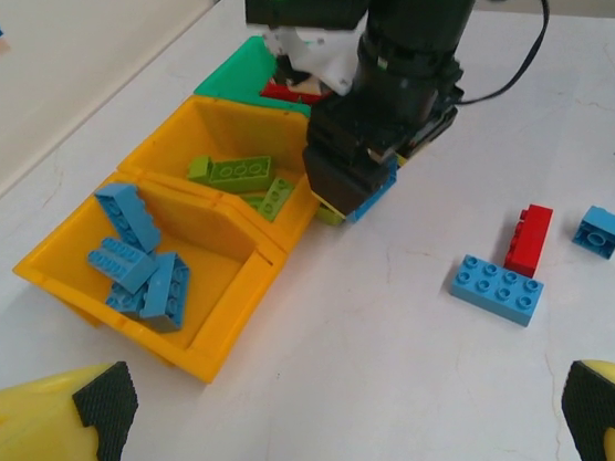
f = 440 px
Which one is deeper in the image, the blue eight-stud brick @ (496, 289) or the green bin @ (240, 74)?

green bin

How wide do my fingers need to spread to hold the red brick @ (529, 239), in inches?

0.9

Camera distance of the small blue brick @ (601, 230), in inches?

13.8

